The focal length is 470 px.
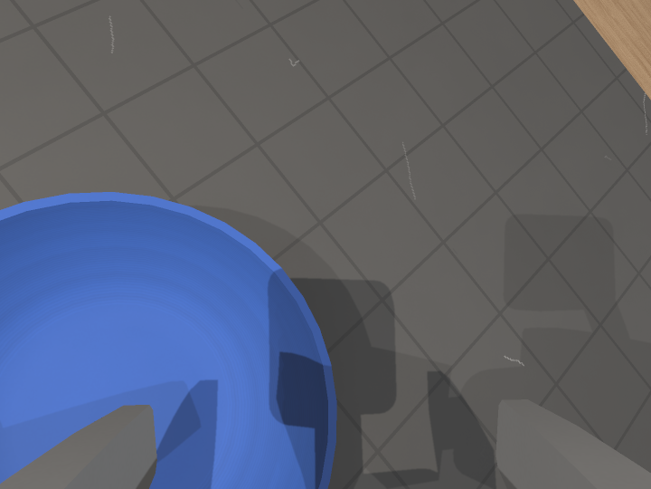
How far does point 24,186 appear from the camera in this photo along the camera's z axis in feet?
0.572

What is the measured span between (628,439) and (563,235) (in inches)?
4.19

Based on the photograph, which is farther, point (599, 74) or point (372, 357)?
point (599, 74)

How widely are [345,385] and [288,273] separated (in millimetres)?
53

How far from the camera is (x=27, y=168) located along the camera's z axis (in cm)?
17.6

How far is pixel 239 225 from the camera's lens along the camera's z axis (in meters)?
0.197

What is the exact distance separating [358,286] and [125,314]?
95mm

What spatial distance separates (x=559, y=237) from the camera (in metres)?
0.251

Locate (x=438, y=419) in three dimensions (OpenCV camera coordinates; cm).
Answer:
(4.9, 7.7, 20.5)

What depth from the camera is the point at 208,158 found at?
0.653 feet

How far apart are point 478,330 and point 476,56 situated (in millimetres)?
151

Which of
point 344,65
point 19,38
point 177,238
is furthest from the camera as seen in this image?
point 344,65

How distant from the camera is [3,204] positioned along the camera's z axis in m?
0.171

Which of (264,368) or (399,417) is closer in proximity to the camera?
(264,368)

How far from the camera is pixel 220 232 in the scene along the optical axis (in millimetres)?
161

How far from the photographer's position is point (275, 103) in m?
0.215

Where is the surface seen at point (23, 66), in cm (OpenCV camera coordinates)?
(-11.8, -7.0, 18.4)
